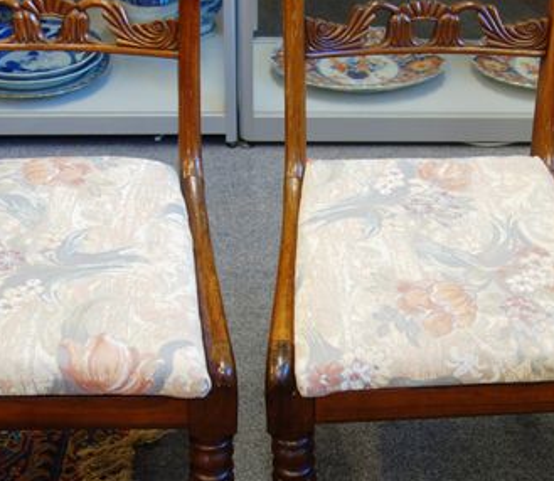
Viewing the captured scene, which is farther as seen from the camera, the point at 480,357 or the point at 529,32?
the point at 529,32

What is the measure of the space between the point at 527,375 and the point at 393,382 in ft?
0.47

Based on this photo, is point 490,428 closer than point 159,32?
No

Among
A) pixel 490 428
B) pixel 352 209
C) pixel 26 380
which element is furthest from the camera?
pixel 490 428

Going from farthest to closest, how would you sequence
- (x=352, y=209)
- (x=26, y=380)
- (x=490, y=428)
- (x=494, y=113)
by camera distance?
(x=494, y=113)
(x=490, y=428)
(x=352, y=209)
(x=26, y=380)

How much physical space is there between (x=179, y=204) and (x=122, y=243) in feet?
0.39

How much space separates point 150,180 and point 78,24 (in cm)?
22

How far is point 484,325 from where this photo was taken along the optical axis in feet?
3.95

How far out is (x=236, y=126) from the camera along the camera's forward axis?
227cm

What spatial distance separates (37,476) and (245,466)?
0.96 ft

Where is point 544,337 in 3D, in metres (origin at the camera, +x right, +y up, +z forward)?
(0.28, -0.10, 1.20)

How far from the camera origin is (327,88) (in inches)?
92.2

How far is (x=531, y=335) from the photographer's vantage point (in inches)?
47.1

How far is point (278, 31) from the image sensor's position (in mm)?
2371

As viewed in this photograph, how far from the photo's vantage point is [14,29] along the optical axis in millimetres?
1386

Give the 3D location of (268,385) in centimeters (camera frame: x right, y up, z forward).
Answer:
(-1, -15, 118)

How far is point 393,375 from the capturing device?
1172 mm

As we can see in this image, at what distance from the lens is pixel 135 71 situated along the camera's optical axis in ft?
7.89

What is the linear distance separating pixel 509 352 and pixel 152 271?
1.32 feet

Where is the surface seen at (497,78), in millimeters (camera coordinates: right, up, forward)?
(470, 347, 2391)

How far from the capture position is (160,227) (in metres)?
1.34

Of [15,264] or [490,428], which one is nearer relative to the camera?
[15,264]

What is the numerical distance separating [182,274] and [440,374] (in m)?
0.31
